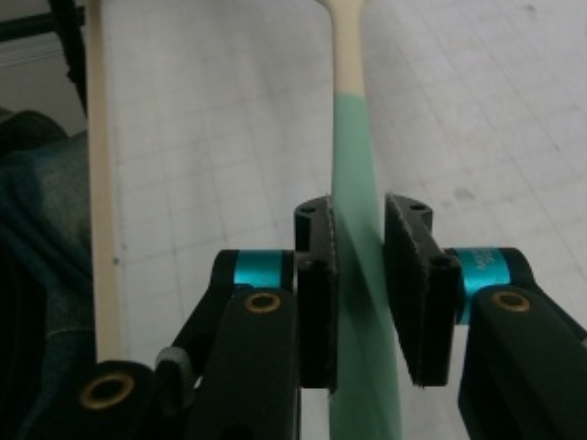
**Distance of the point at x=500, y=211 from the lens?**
about 0.191 m

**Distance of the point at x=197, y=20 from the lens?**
about 0.275 m

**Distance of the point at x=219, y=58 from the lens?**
about 0.256 m

